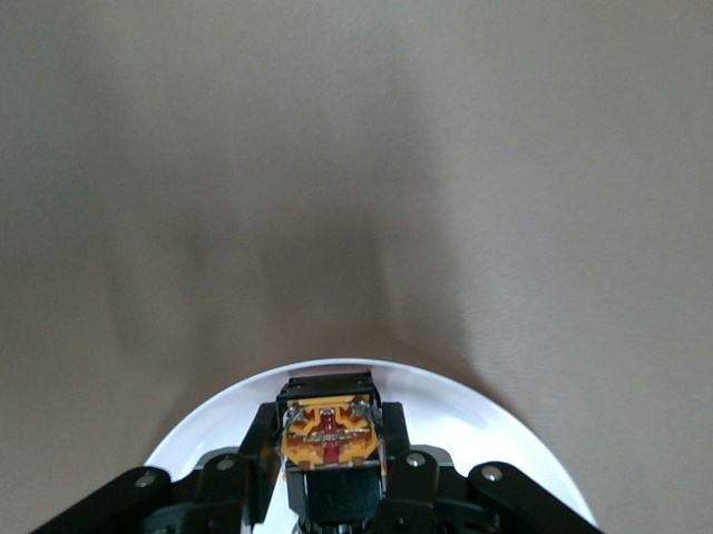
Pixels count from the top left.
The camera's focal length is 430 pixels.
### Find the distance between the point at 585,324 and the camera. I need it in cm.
roughly 16 centimeters

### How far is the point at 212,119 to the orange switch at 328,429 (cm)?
roughly 13 centimeters

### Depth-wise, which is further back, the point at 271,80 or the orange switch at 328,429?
the point at 271,80

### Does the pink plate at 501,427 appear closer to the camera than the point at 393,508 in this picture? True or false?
false

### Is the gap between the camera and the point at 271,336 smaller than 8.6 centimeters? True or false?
false

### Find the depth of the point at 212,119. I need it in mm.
roughly 173 millimeters

